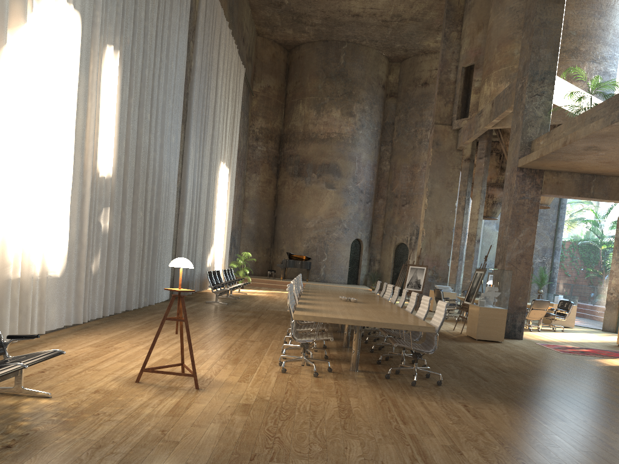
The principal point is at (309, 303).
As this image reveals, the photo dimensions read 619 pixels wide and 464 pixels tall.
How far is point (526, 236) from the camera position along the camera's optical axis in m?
12.0

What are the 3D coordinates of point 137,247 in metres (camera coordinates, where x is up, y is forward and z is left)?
(1.11, 10.44, 3.38)

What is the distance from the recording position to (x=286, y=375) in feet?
20.6

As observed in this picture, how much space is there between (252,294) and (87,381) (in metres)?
13.2

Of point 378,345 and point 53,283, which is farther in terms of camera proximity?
point 378,345

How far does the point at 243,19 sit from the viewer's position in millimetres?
20902

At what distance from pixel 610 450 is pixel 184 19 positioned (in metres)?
12.1

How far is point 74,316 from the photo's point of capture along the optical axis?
8048 millimetres

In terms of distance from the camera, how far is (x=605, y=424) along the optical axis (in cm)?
539

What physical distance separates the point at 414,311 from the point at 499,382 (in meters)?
10.6

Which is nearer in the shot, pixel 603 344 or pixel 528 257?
pixel 528 257

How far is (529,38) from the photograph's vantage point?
38.7 ft

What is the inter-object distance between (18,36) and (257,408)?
16.0 feet

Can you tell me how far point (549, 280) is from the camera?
1847 centimetres

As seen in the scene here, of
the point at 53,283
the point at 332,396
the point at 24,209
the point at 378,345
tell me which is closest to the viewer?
the point at 332,396

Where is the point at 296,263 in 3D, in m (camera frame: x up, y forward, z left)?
(1.84, 24.05, 0.59)

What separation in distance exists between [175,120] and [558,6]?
29.0ft

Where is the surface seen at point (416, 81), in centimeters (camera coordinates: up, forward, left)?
(1064, 2546, -511)

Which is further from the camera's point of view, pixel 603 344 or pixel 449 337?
pixel 603 344

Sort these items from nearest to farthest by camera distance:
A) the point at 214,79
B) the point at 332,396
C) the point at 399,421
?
the point at 399,421, the point at 332,396, the point at 214,79

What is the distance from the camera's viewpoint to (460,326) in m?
14.0

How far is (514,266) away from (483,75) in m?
7.70

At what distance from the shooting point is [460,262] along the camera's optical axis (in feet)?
65.6
